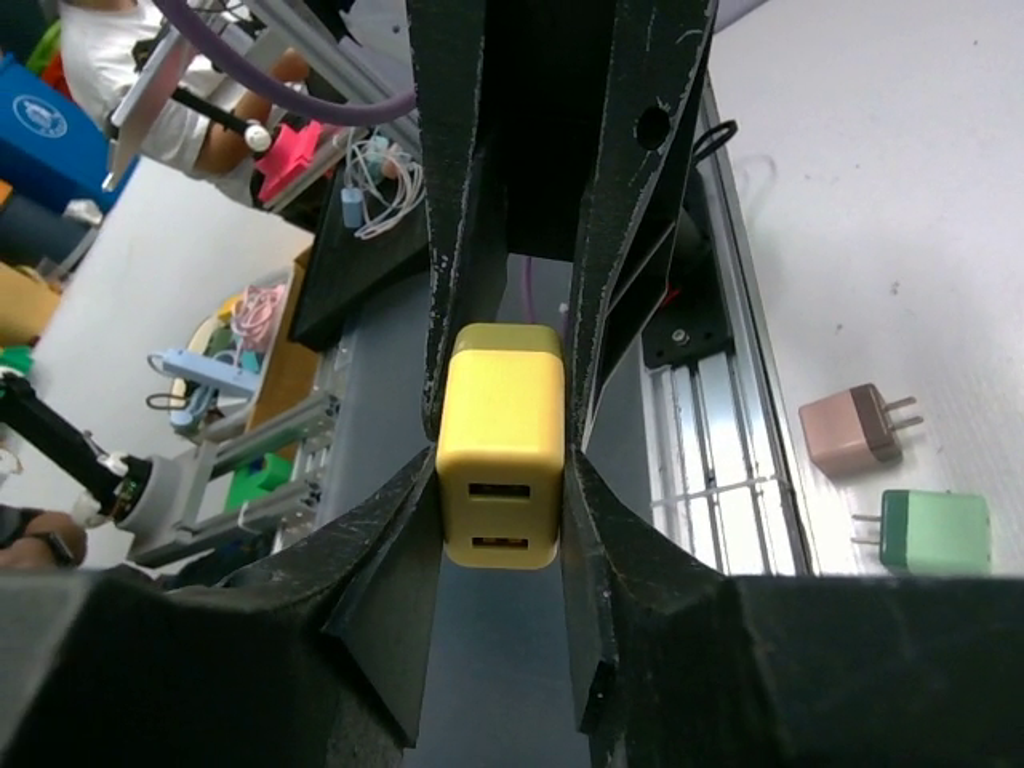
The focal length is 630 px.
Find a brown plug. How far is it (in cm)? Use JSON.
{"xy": [853, 432], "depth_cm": 35.2}
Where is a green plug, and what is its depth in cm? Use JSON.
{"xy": [936, 533], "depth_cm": 30.5}
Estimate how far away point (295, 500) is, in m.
0.69
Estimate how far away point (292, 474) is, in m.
0.76
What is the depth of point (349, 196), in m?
0.87
